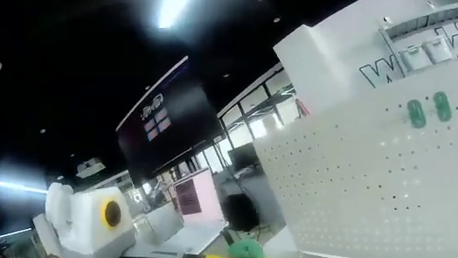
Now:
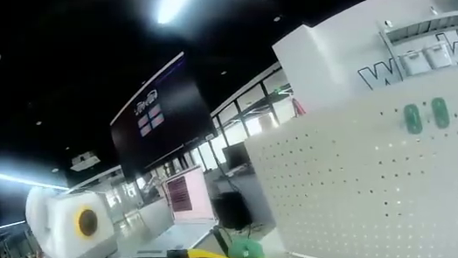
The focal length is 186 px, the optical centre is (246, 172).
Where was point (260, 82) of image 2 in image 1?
[263, 84]
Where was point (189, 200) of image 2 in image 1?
[198, 203]
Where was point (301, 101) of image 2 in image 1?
[305, 102]
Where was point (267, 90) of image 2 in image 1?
[269, 91]
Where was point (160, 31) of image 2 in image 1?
[161, 37]
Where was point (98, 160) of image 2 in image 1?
[103, 166]
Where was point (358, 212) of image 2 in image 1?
[367, 208]
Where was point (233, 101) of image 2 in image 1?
[237, 104]
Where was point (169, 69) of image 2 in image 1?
[173, 73]
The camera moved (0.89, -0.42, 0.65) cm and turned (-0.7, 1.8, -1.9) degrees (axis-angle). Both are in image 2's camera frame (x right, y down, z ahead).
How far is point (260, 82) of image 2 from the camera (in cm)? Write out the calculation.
In image 1: (263, 84)
Lens distortion: too large to triangulate
Depth by eye ≈ 400.2 cm
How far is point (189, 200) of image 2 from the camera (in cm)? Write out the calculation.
In image 1: (198, 203)
Lens distortion: small
Without the rotation = (198, 203) rotated by (0.7, -1.8, 1.9) degrees = (191, 199)
Shift in x = 191 - 189 = 2 px, too small to triangulate
Depth by eye ≈ 80.6 cm
